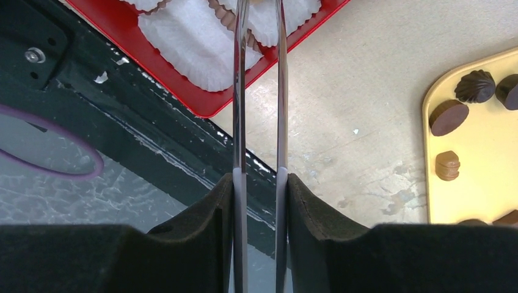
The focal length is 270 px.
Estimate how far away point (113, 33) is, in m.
0.170
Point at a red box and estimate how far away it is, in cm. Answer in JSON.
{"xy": [117, 24], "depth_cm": 18.0}
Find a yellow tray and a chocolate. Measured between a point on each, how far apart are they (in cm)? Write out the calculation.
Yellow tray: pixel (479, 196), depth ≈ 32.3 cm
Chocolate: pixel (448, 116), depth ≈ 24.1 cm
Difference across the image ≈ 13.0 cm
Depth difference = 32.3 − 24.1 = 8.2 cm
Total distance = √(difference across the image² + depth difference²) = √(13.0² + 8.2²) = 15.4 cm
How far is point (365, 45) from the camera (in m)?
0.226
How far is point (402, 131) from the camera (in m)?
0.274
